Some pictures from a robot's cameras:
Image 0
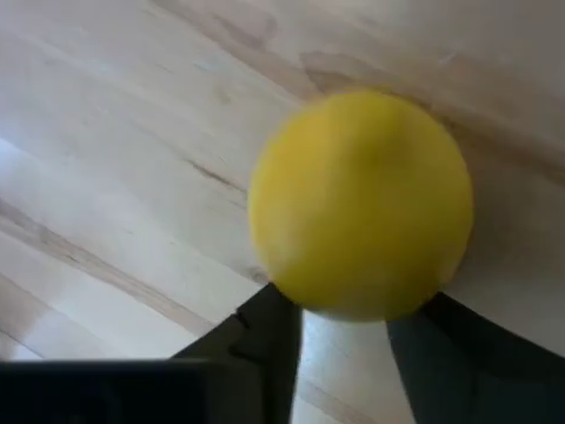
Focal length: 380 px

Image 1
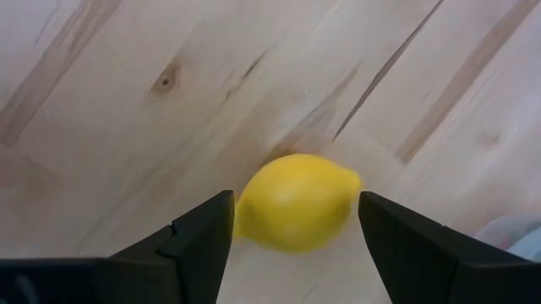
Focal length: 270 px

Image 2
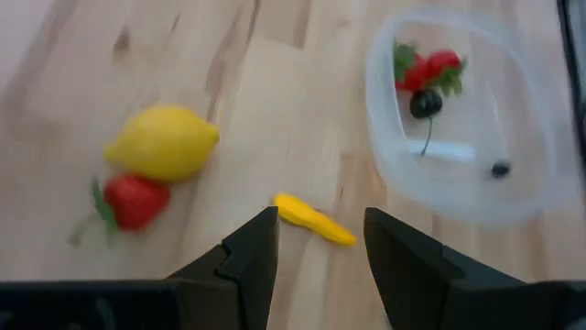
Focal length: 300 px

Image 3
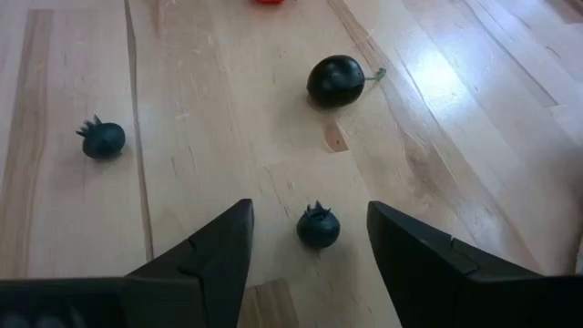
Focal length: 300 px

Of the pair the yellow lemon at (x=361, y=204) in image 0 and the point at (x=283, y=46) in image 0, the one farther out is the point at (x=283, y=46) in image 0.
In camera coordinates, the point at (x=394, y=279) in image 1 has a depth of 8.1 centimeters.
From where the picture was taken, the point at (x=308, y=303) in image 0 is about 8.0 centimeters away.
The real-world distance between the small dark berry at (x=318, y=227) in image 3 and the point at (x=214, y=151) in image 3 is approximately 5.4 centimeters.
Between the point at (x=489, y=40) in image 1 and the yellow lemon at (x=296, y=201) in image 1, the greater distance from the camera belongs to the point at (x=489, y=40) in image 1.
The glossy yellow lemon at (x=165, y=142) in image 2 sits 17.5 centimeters from the camera.
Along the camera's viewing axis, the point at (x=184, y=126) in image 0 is 11.6 centimeters out.
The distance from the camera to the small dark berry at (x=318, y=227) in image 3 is 10.5 centimeters.
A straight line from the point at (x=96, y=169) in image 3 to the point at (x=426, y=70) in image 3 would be 17.5 centimeters long.
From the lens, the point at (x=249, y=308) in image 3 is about 9.9 centimeters away.
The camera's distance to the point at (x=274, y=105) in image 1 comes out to 14.0 centimeters.
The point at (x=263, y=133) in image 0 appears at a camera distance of 10.5 centimeters.
